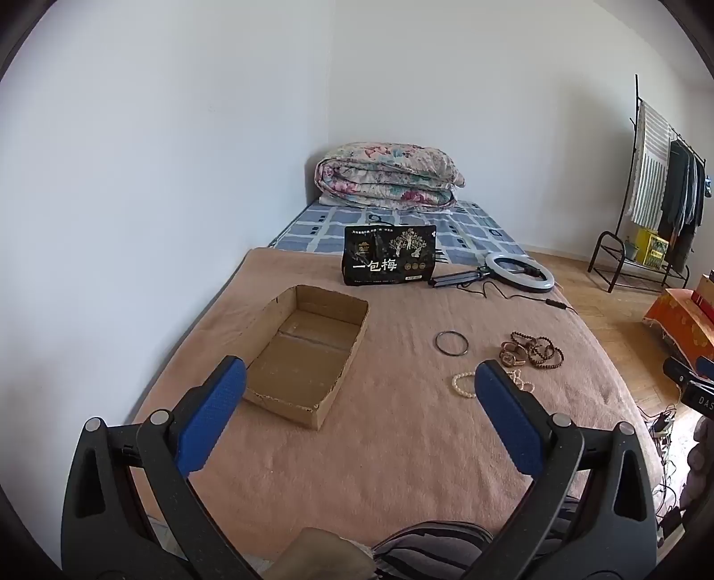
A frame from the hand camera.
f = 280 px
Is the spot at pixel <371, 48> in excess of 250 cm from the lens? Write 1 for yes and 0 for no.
0
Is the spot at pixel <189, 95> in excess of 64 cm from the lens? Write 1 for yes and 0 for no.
0
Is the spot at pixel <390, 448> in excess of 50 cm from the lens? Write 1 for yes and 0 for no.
0
